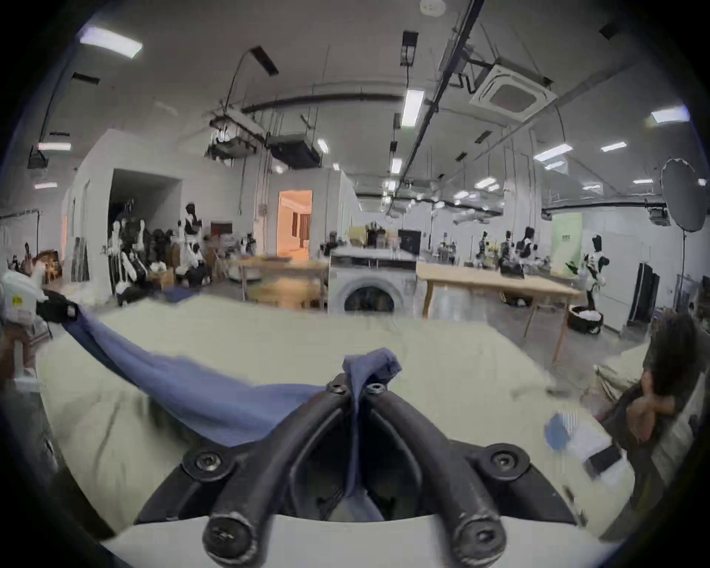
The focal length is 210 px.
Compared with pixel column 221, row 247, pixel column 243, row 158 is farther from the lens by 1.0 m.
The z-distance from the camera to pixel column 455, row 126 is 5.2 m.
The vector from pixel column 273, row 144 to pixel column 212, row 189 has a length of 2.0 m.
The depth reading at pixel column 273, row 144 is 4.3 m.
